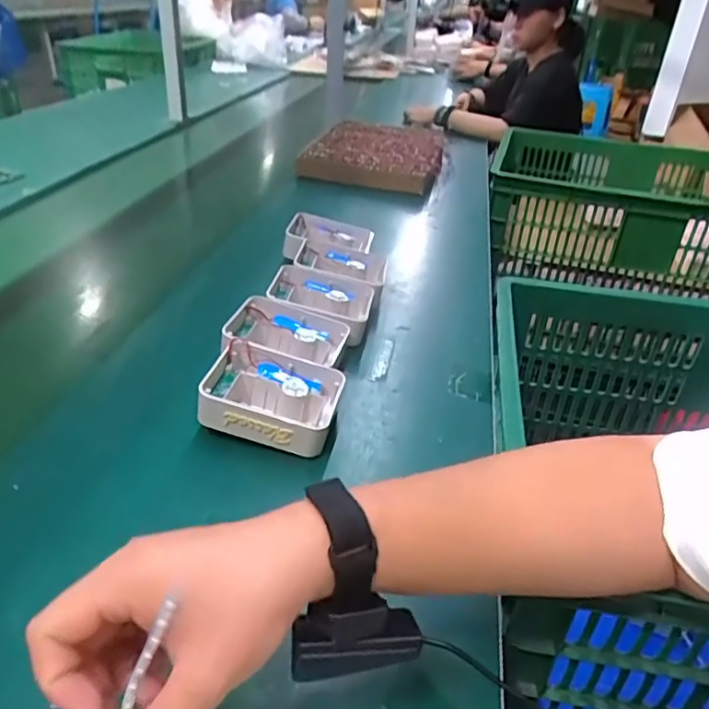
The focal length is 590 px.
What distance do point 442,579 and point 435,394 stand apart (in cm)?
33.2

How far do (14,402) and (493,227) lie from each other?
37.55 inches

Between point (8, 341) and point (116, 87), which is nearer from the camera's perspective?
point (8, 341)

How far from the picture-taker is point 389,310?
2.632 ft

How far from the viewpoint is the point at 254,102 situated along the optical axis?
255.3 centimetres

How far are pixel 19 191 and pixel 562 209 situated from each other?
1040mm

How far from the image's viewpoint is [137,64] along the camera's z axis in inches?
92.15

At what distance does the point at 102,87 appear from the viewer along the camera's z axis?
2.31 m

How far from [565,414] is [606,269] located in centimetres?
47.7

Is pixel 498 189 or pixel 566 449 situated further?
pixel 498 189

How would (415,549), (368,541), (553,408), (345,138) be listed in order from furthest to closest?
(345,138) → (553,408) → (415,549) → (368,541)

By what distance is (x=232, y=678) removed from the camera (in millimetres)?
282

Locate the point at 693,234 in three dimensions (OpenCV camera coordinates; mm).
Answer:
(645, -229, 1119)

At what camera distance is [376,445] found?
0.58 m

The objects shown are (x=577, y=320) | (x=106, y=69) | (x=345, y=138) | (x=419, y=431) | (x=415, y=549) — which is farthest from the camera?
(x=106, y=69)

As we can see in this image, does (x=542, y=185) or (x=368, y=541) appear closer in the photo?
(x=368, y=541)

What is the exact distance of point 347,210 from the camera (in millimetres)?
1253

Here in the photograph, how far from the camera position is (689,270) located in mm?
1142

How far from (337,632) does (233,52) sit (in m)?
2.80

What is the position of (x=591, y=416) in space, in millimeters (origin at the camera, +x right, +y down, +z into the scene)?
(340, 89, 843)

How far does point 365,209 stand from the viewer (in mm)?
1240

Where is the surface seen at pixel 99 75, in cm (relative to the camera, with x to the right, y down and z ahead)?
(-99.4, -109.1, 229.7)

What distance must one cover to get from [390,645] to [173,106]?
1.58 meters
